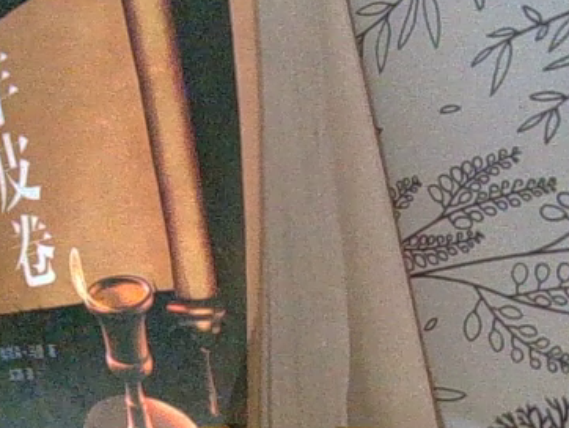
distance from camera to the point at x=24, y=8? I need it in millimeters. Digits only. 115
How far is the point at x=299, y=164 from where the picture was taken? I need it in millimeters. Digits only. 89
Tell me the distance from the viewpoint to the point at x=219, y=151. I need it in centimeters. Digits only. 9.4
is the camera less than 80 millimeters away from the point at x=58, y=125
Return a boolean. false
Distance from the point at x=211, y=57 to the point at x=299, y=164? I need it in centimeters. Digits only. 2.1
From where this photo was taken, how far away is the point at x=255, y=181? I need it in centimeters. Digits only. 9.0
